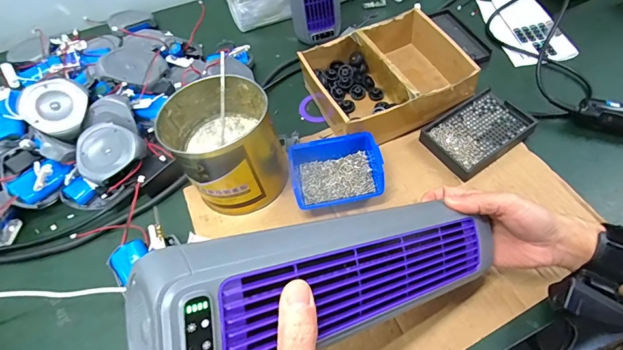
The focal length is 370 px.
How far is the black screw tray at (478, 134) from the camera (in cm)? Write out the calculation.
Edge pixels: (438, 159), (513, 105)
True span ≈ 12.8 cm
Span in pixels = √((513 - 438)² + (159 - 105)²) = 92 px
Distance from the camera = focal length · true span / span in pixels = 370 · 12.8 / 92 = 51.5 cm
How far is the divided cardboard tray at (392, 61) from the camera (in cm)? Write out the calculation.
Edge pixels: (320, 113), (468, 55)
True span ≈ 23.3 cm
Span in pixels = √((468 - 320)² + (113 - 55)²) = 159 px
Distance from the camera = focal length · true span / span in pixels = 370 · 23.3 / 159 = 54.2 cm
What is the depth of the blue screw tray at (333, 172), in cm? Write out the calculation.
Edge pixels: (290, 179), (383, 162)
True span ≈ 12.0 cm
Span in pixels = √((383 - 290)² + (179 - 162)²) = 95 px
Distance from the camera = focal length · true span / span in pixels = 370 · 12.0 / 95 = 46.7 cm
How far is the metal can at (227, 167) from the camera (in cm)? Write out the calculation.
Edge pixels: (187, 84), (274, 200)
True span ≈ 17.8 cm
Span in pixels = √((274 - 187)² + (200 - 84)²) = 145 px
Distance from the camera = focal length · true span / span in pixels = 370 · 17.8 / 145 = 45.4 cm
